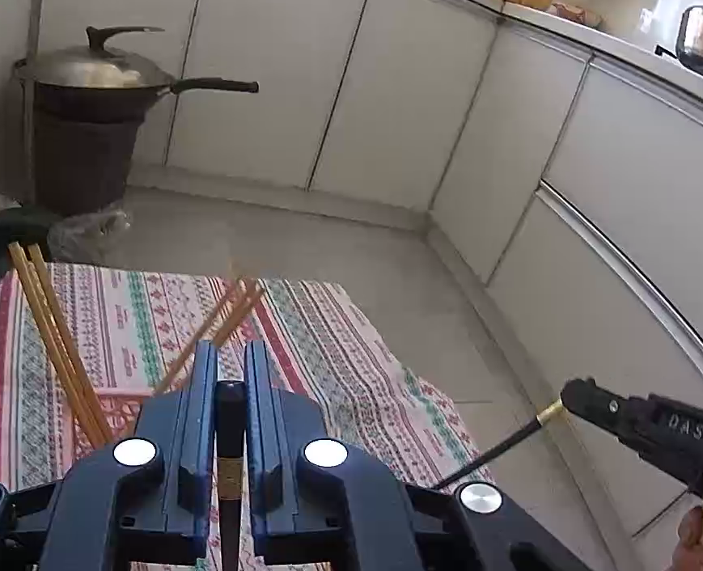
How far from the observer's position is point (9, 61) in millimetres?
812

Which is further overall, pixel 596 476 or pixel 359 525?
pixel 596 476

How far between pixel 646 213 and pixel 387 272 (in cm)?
72.2

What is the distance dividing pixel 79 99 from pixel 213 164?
509 mm

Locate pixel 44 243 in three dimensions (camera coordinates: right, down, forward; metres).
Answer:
(-0.580, -0.072, 0.821)

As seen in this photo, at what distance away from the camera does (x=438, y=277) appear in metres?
1.440

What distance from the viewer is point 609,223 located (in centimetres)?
91.4

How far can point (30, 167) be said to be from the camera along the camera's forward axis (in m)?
0.916

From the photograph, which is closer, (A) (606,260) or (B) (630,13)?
(A) (606,260)

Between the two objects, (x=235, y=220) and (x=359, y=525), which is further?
(x=235, y=220)

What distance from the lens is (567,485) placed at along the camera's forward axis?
0.930m

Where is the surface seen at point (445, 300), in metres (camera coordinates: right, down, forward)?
(0.258, 0.043, 1.353)

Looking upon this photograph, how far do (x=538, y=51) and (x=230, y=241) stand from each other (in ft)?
3.041

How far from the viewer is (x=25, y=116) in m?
0.786

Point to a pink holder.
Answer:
[121,398]

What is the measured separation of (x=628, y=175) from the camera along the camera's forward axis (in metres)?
0.867

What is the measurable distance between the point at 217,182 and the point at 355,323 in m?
0.804

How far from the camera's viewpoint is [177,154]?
3.976 ft

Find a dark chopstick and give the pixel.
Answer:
(230, 515)
